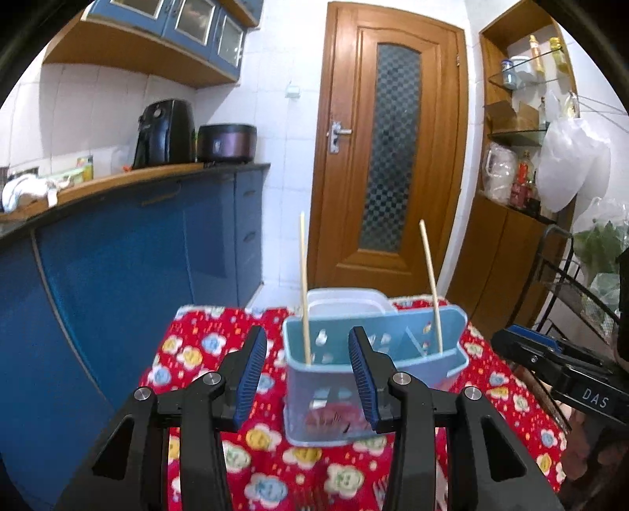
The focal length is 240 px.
line length the spot at (x=346, y=248) to the red flowered tablecloth near (x=196, y=353)	1223 mm
line length the light blue utensil caddy near (x=326, y=388) to the wooden door near (x=388, y=157)	1325 mm
line length the spot at (x=339, y=164) to the spot at (x=214, y=123)	824 mm
line length the spot at (x=478, y=379) to the spot at (x=313, y=318)	311 mm
line length the spot at (x=490, y=376) to the spot at (x=240, y=111)	1608 mm
lens-to-red flowered tablecloth near (x=196, y=353) distance	325 mm
